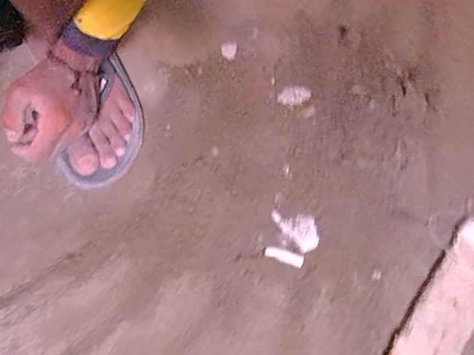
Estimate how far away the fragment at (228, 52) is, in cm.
60.9
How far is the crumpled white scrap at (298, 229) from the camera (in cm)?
46.5
